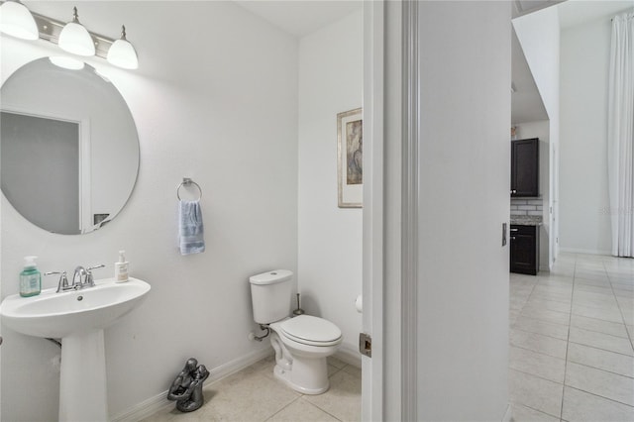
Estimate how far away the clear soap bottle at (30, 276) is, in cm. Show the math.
Edges: (30, 255), (30, 297)
True size: about 19.1 cm
Apparent size = 297 - 255 = 42 px
Focal length: about 310 px
Distance from the camera = focal length * true size / apparent size = 310 * 19.1 / 42 = 141.0 cm
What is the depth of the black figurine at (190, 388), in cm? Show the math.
Edges: (205, 366), (176, 409)
True size: about 32.6 cm
Apparent size = sqrt((205 - 176)^2 + (409 - 366)^2) = 52 px
Distance from the camera = focal length * true size / apparent size = 310 * 32.6 / 52 = 194.3 cm
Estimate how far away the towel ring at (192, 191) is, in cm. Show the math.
Edges: (176, 190), (202, 190)
True size: about 17.0 cm
Apparent size = 202 - 176 = 26 px
Distance from the camera = focal length * true size / apparent size = 310 * 17.0 / 26 = 202.7 cm
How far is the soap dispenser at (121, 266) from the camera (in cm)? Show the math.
Edges: (121, 250), (121, 282)
True size: about 17.5 cm
Apparent size = 282 - 250 = 32 px
Distance from the camera = focal length * true size / apparent size = 310 * 17.5 / 32 = 169.5 cm
